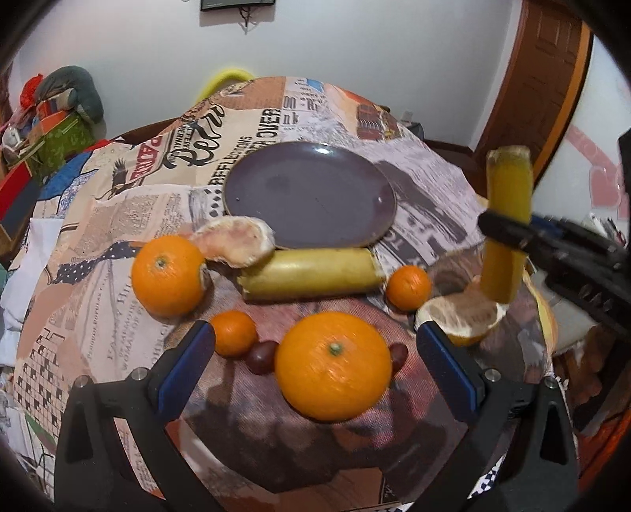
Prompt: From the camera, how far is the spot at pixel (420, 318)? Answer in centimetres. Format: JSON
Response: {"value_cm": 17.3}

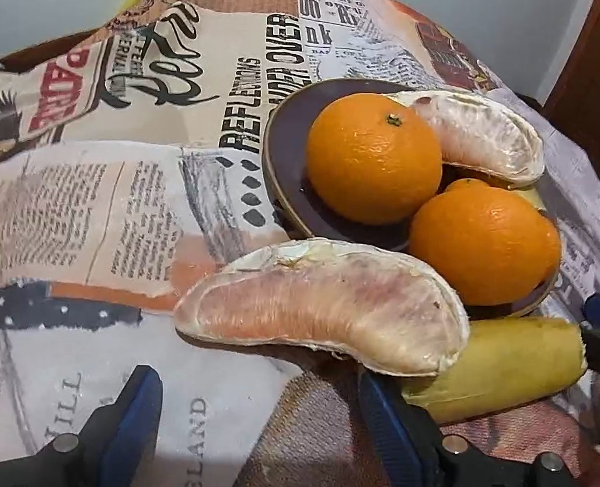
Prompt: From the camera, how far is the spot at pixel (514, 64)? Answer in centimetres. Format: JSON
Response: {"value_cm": 166.1}

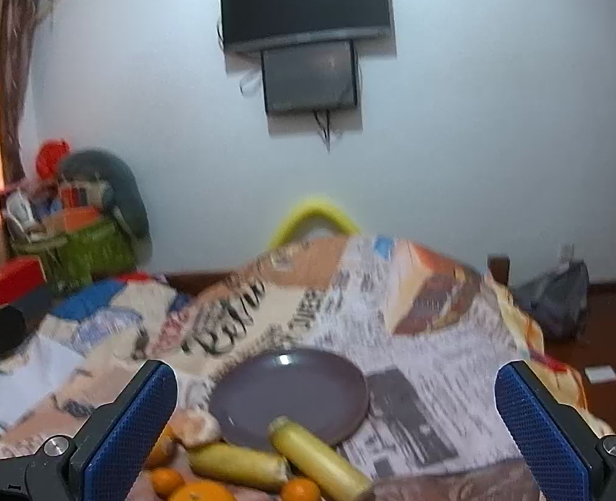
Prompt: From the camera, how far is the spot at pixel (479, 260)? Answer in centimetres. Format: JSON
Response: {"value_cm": 167.8}

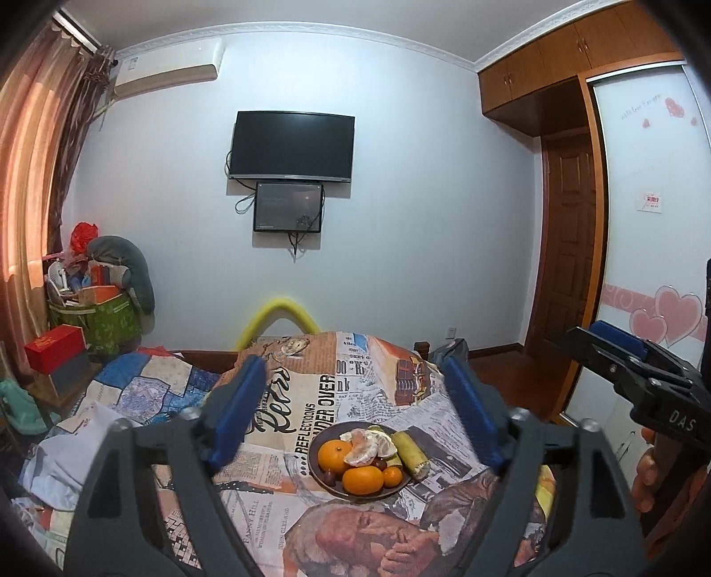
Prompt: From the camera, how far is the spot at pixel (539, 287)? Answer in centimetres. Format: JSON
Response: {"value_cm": 203.4}

